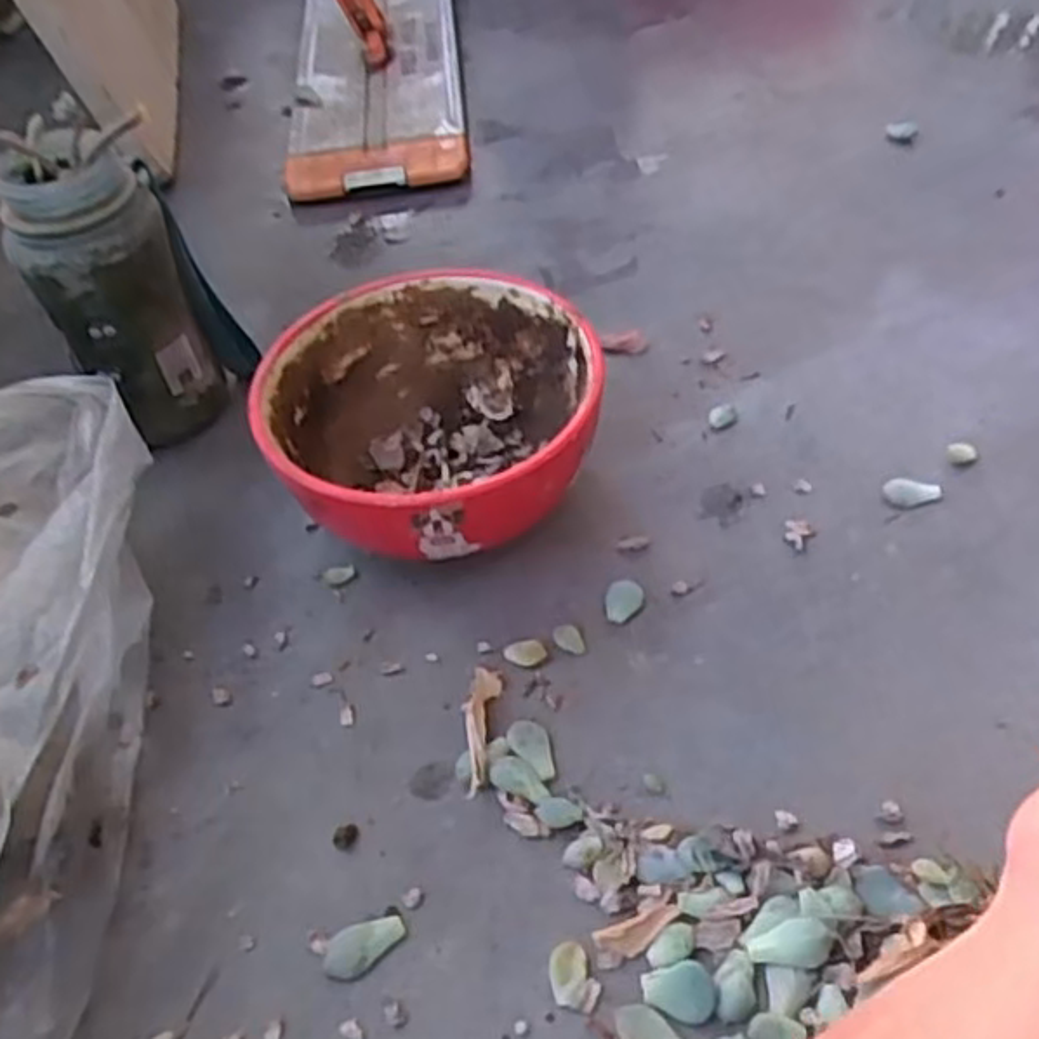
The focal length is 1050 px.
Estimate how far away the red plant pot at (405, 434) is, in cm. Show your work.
Edges: (248, 411), (601, 411)
Physical size ≈ 15.4 cm
Size in the image = 601 - 248 = 353 px
Distance = focal length · physical size / size in the image = 1050 · 15.4 / 353 = 45.8 cm
